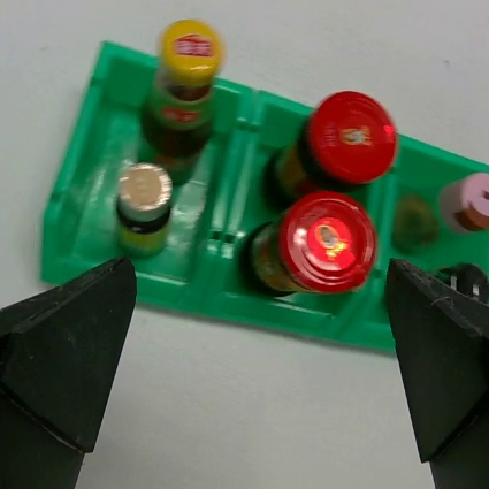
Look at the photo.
From the viewpoint of this photo, the yellow label @ (189, 46) is 9.0 inches away.
From the viewpoint of this photo, the green tray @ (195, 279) is 13.4 inches away.
From the viewpoint of this photo, the yellow-capped bottle @ (176, 117) is 10.6 inches away.
Centering the tool tip on the yellow label @ (189, 46) calls for a sideways translation of 1.5 inches left.
The lateral shift required before the jaws line up with the green tray is 2.2 inches left.
